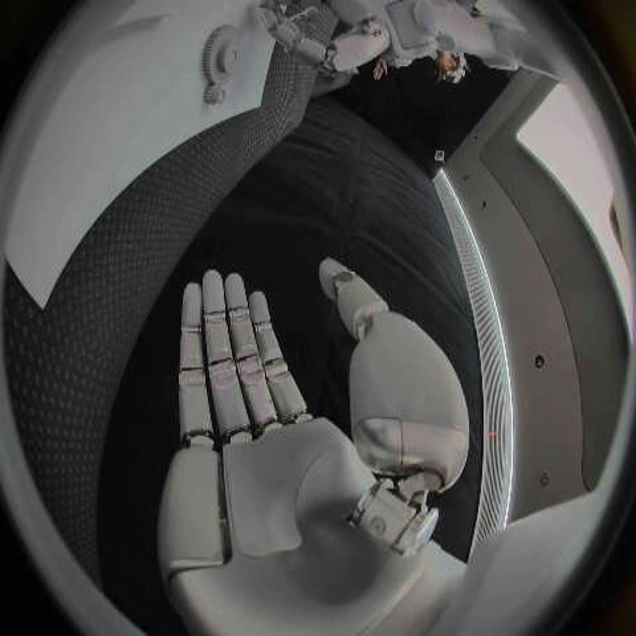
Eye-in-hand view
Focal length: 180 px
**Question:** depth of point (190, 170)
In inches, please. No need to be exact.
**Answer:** 7 in

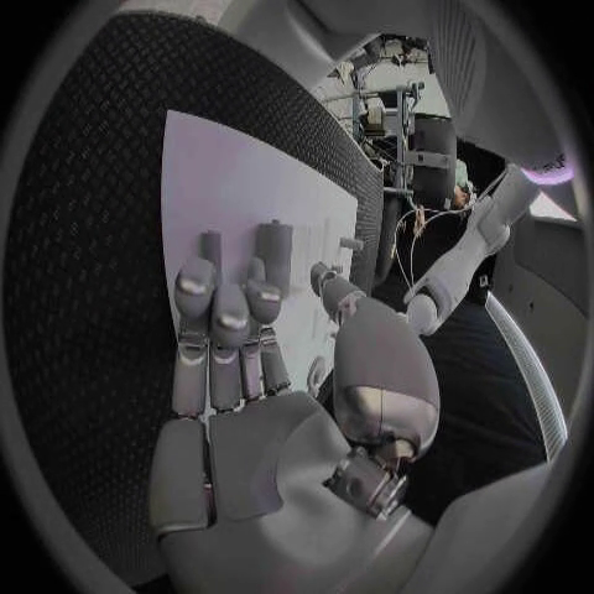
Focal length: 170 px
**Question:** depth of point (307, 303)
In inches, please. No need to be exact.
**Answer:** 10 in

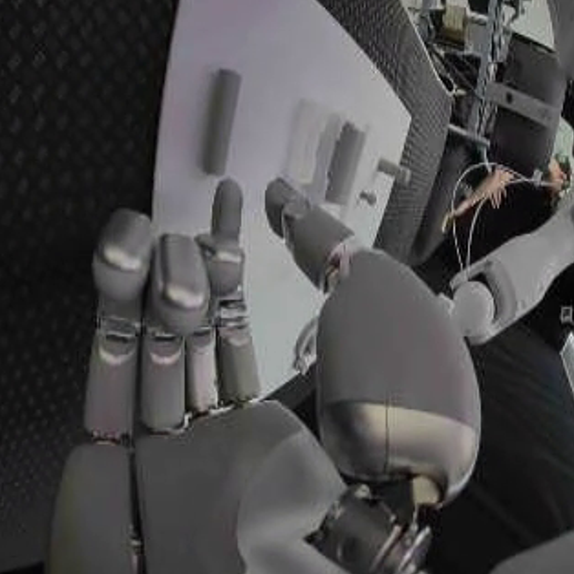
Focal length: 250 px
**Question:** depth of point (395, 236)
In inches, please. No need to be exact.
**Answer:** 21 in

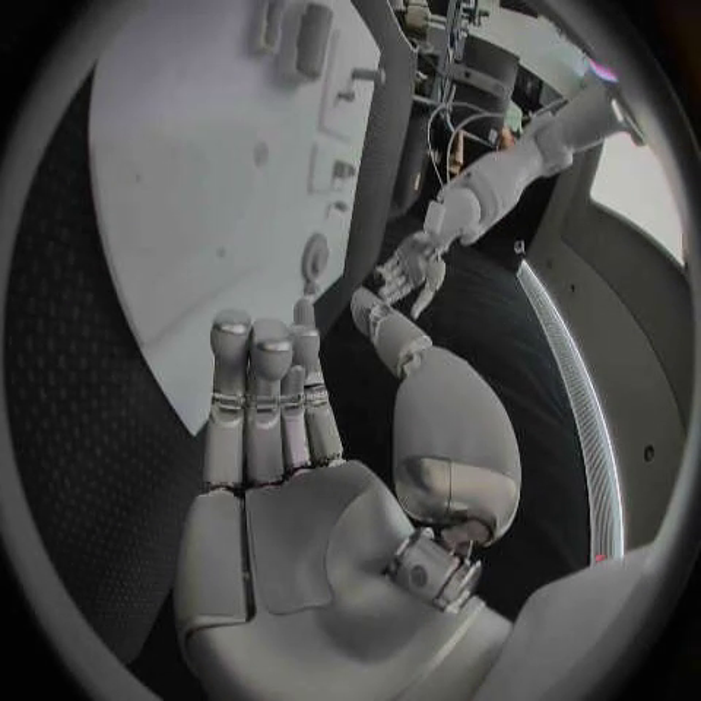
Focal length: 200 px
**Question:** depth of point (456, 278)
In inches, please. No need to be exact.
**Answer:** 60 in

